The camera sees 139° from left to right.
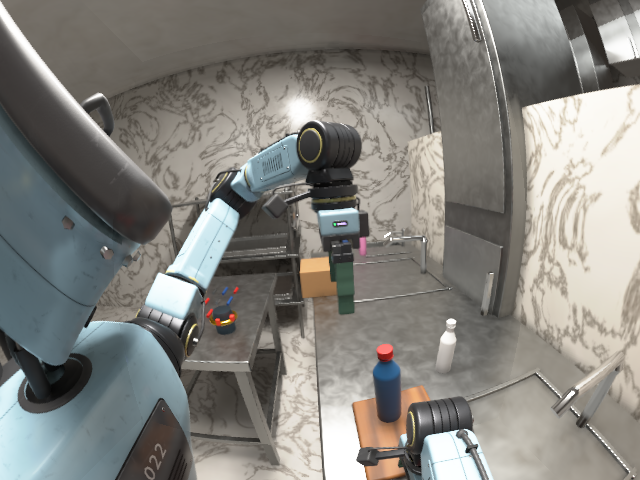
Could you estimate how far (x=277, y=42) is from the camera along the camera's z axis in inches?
87.35

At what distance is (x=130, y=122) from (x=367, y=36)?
3.02m

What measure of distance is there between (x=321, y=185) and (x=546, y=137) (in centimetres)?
86.6

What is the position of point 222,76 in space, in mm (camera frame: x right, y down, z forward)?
(-1128, -1892, 2497)

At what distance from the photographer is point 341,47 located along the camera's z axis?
2.45 m

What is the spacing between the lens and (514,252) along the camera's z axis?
0.82m

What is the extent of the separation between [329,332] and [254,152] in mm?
2323

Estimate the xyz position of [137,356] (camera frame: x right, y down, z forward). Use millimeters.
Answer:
(-191, 122, 211)

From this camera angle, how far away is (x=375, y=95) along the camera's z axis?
2639 millimetres

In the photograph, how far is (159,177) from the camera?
8.936 feet

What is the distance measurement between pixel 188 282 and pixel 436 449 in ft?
1.41

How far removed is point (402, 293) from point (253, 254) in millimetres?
1393

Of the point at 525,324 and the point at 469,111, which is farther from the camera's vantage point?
the point at 469,111

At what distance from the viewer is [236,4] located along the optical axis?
1436mm

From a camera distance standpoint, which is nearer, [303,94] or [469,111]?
[469,111]

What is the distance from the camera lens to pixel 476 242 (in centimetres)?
102.8

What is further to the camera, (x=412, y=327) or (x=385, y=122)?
(x=385, y=122)

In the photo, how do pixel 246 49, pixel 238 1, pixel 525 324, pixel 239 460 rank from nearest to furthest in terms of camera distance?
pixel 525 324 → pixel 239 460 → pixel 238 1 → pixel 246 49

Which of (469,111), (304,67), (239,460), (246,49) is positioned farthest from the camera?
(304,67)

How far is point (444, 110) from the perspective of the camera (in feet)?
3.69

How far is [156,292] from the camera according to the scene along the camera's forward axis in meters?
0.37

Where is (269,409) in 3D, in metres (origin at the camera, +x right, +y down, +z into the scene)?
(-0.286, 0.959, 1.259)

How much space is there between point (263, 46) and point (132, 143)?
6.547ft
